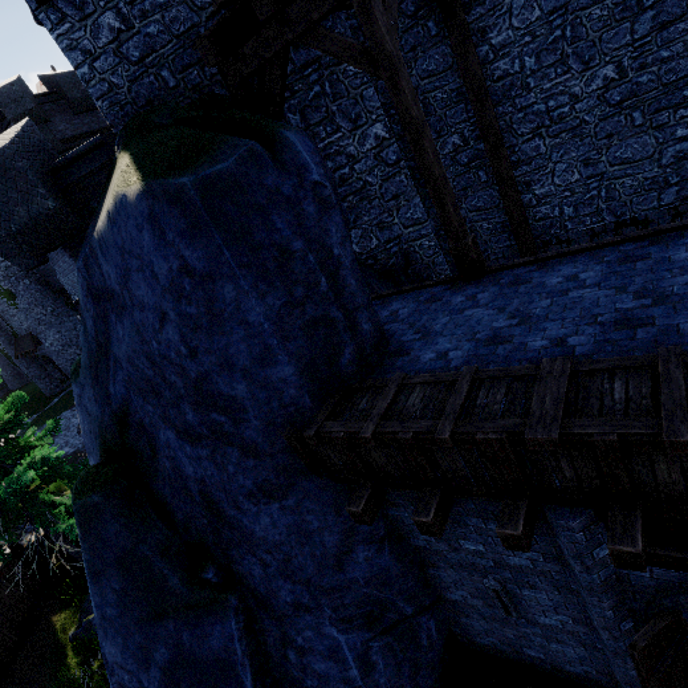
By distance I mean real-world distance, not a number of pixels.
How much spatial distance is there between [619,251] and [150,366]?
734 cm

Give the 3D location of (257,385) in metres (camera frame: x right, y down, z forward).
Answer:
(-1.21, 0.59, 6.23)

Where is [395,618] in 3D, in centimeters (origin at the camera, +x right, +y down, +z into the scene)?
(89, 457, 701)

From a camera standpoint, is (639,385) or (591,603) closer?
(639,385)

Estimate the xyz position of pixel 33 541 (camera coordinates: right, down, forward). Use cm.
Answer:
(-994, 638, 1453)

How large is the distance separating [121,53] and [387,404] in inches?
324

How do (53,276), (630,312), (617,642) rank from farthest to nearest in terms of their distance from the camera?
(53,276) → (617,642) → (630,312)

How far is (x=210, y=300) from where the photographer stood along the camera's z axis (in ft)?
20.3

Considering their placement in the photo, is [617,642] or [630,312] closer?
[630,312]

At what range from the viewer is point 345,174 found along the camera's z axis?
8.95 m

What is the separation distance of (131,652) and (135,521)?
2.22 m

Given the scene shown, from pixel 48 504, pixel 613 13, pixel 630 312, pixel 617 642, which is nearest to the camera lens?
pixel 630 312

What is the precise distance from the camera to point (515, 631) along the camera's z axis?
6.58m

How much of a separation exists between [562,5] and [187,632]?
12.5m

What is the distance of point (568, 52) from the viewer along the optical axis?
290 inches

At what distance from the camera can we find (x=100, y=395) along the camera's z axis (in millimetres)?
8704

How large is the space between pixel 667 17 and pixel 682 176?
2.65 metres

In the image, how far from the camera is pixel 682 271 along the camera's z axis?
4.64 meters

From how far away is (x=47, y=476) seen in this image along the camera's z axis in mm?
13835

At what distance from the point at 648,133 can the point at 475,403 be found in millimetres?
6842

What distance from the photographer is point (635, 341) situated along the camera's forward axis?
4.11m

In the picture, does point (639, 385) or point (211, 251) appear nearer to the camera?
point (639, 385)

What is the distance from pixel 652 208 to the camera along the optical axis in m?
8.10
